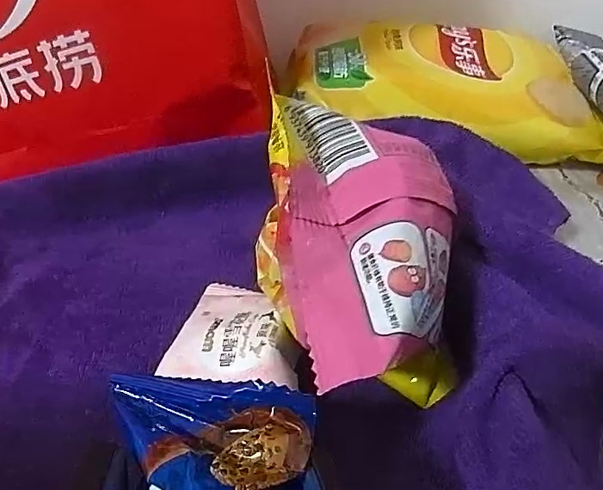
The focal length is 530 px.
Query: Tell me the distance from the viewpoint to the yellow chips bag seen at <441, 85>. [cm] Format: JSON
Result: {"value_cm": 25}
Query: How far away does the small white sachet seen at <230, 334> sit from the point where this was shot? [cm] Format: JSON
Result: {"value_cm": 17}
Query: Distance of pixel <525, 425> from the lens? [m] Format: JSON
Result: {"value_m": 0.12}
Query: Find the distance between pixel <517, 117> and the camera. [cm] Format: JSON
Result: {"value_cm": 25}
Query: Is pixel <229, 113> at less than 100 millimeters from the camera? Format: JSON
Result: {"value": false}
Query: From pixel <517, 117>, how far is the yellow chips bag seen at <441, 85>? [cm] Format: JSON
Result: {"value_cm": 4}
